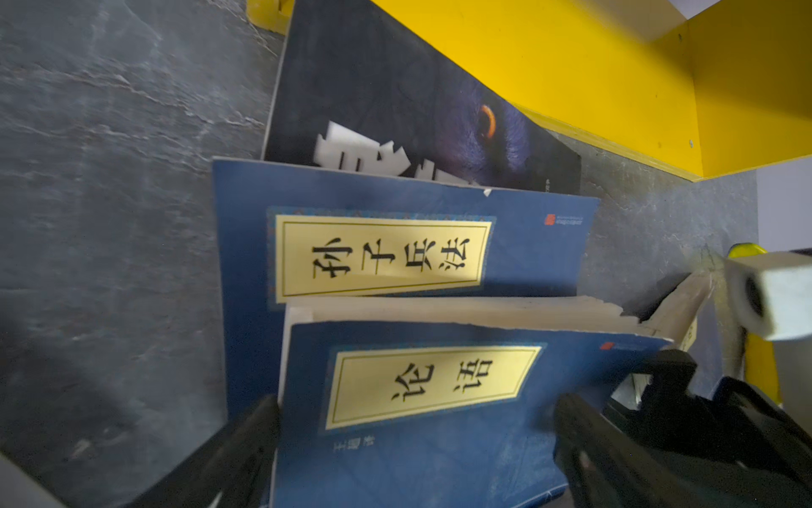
If you compare how far the navy book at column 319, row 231 and the cover at column 379, row 108 are from the gripper's fingertips, which one is closer?
The navy book.
Is the gripper's alignment error with respect to the yellow title label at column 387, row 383 more than 20 mm? Write 1 for yes and 0 for no.
0
